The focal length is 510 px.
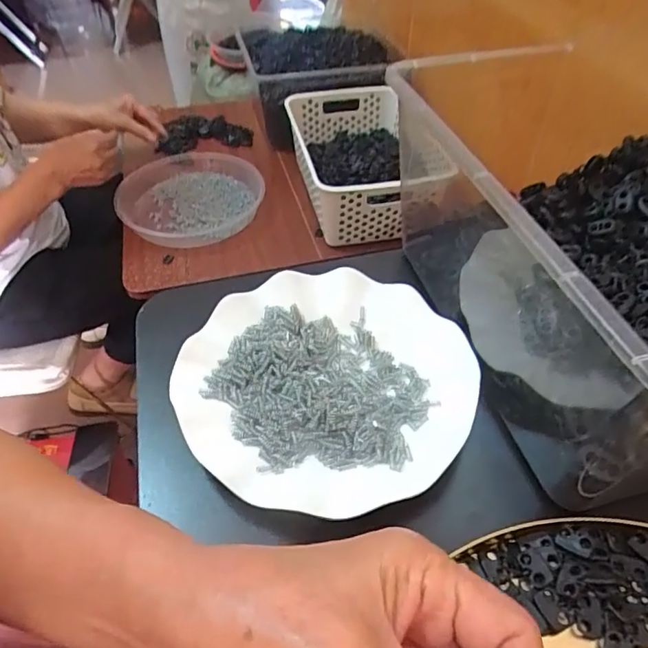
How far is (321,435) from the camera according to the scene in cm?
30.5

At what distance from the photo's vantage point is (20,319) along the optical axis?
84.2cm

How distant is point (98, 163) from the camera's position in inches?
30.50

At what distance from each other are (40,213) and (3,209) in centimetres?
5.7

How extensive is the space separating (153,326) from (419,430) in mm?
203

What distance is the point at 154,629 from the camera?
174 millimetres

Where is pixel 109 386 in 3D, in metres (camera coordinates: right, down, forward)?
(-0.457, 0.132, 1.073)

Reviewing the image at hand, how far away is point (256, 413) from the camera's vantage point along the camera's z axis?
0.314 meters

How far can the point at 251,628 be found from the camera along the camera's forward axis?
15.4cm

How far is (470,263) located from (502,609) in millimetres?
271

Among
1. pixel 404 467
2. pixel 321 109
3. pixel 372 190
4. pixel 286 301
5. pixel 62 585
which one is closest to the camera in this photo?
pixel 62 585

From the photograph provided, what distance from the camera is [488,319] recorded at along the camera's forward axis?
35.8 cm

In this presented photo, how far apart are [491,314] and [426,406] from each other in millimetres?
92

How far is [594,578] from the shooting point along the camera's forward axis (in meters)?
0.250

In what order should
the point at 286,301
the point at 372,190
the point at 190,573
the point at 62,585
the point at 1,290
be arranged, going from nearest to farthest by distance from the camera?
the point at 190,573 → the point at 62,585 → the point at 286,301 → the point at 372,190 → the point at 1,290

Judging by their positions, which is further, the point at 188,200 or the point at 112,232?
the point at 112,232

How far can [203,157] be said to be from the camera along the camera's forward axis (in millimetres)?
951

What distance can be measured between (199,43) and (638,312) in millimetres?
1608

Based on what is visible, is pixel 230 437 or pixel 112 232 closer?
pixel 230 437

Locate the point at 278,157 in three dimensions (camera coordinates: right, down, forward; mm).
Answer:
(-88, -326, 989)

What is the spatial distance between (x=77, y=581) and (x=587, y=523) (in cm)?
24.8

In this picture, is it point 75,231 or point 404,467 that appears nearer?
point 404,467

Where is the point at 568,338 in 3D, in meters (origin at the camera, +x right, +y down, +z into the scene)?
(0.147, 0.009, 0.304)
